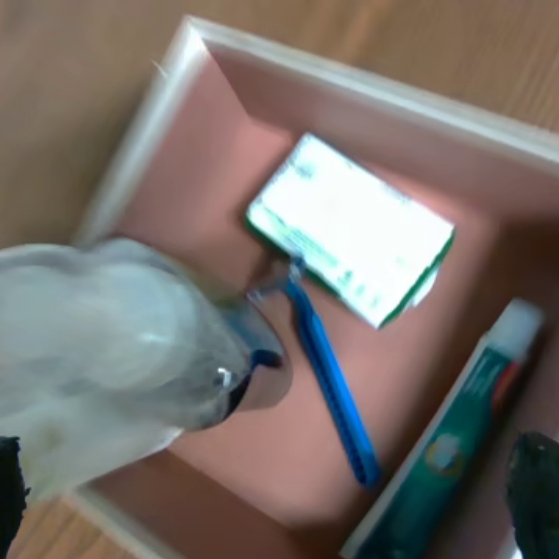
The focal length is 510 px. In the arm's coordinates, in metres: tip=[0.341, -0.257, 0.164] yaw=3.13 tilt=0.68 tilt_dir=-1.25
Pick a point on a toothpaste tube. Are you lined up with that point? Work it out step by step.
Toothpaste tube: at (461, 445)
Where the gripper would land if lowered straight down: (335, 408)
Offset right in the image ~ 0.057 m
Offset up in the image ~ -0.014 m
Image right, in the arm's axes = (cos(yaw), sin(yaw)) = (cos(3.13), sin(3.13)) = (-1.000, 0.012)
Image up, in the arm's axes = (-sin(yaw), cos(yaw)) = (-0.012, -1.000)
Move = offset right * image right + offset up * image up = 0.057 * (-1.000, 0.012) + (-0.014) * (-0.012, -1.000) = (-0.057, 0.015) m
Goal = tip + move = (0.341, -0.257) + (-0.057, 0.015) = (0.284, -0.242) m
Distance to move = sqrt((-0.057)**2 + 0.015**2) = 0.059 m
Lined up (within 0.02 m)? 0.059 >= 0.02, so no
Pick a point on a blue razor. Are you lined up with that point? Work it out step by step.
Blue razor: at (328, 375)
Where the gripper would land if lowered straight down: (335, 408)
Offset right in the image ~ -0.003 m
Offset up in the image ~ 0.016 m
Image right, in the arm's axes = (cos(yaw), sin(yaw)) = (cos(3.13), sin(3.13)) = (-1.000, 0.012)
Image up, in the arm's axes = (-sin(yaw), cos(yaw)) = (-0.012, -1.000)
Move = offset right * image right + offset up * image up = -0.003 * (-1.000, 0.012) + 0.016 * (-0.012, -1.000) = (0.003, -0.016) m
Goal = tip + move = (0.341, -0.257) + (0.003, -0.016) = (0.344, -0.273) m
Distance to move = sqrt(0.003**2 + (-0.016)**2) = 0.016 m
Lined up (within 0.02 m)? 0.016 < 0.02, so yes
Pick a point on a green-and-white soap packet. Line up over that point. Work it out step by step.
Green-and-white soap packet: at (352, 230)
Where the gripper would land if lowered straight down: (335, 408)
Offset right in the image ~ 0.012 m
Offset up in the image ~ 0.084 m
Image right, in the arm's axes = (cos(yaw), sin(yaw)) = (cos(3.13), sin(3.13)) = (-1.000, 0.012)
Image up, in the arm's axes = (-sin(yaw), cos(yaw)) = (-0.012, -1.000)
Move = offset right * image right + offset up * image up = 0.012 * (-1.000, 0.012) + 0.084 * (-0.012, -1.000) = (-0.013, -0.084) m
Goal = tip + move = (0.341, -0.257) + (-0.013, -0.084) = (0.328, -0.341) m
Distance to move = sqrt((-0.013)**2 + (-0.084)**2) = 0.085 m
Lined up before moving (within 0.02 m)? 0.085 >= 0.02, so no
